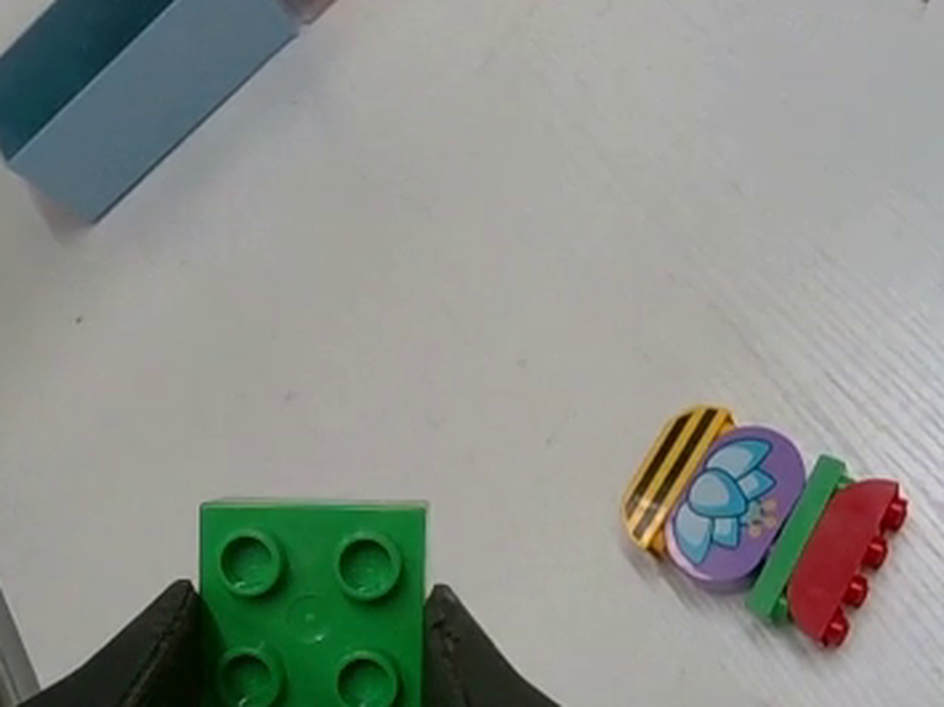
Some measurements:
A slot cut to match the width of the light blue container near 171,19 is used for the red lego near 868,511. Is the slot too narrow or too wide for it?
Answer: too wide
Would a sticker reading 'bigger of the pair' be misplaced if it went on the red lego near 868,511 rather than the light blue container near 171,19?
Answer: yes
